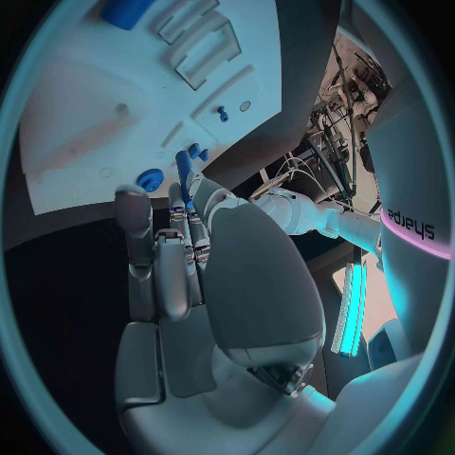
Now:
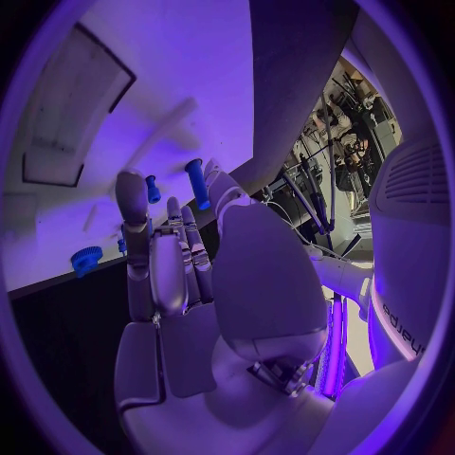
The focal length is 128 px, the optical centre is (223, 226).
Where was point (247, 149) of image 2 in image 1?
[277, 103]
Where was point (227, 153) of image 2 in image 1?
[264, 103]
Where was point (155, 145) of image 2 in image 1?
[229, 86]
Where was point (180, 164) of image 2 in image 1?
[237, 103]
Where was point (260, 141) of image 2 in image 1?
[285, 98]
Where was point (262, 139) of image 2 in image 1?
[286, 97]
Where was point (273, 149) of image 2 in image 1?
[296, 107]
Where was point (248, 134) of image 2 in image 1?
[277, 90]
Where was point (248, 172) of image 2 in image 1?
[277, 127]
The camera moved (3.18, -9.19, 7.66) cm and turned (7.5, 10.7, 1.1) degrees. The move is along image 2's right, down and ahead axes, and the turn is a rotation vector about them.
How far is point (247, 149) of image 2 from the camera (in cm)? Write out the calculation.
Same point in image 1: (277, 103)
Lens distortion: too large to triangulate
Depth ≈ 19.1 cm
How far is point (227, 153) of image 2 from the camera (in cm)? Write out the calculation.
Same point in image 1: (264, 103)
Lens distortion: too large to triangulate
Depth ≈ 16.8 cm
